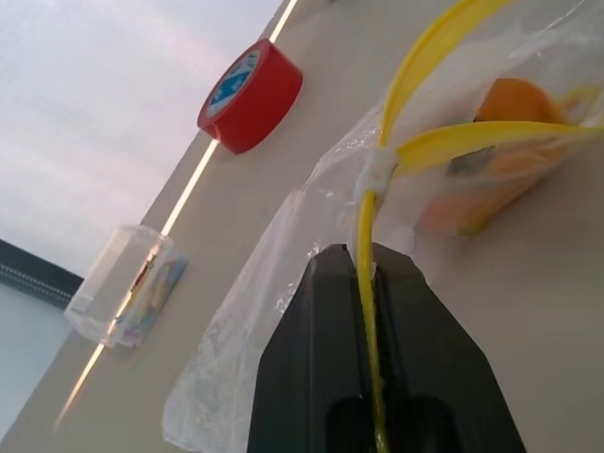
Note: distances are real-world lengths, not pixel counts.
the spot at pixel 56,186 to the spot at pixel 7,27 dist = 0.23 m
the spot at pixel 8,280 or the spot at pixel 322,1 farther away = The spot at pixel 8,280
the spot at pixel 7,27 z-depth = 0.63 m
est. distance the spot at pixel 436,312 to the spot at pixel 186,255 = 0.36 m
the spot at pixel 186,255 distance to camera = 0.41 m
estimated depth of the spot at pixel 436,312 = 0.07 m
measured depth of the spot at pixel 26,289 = 0.68 m
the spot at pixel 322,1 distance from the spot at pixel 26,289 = 0.59 m
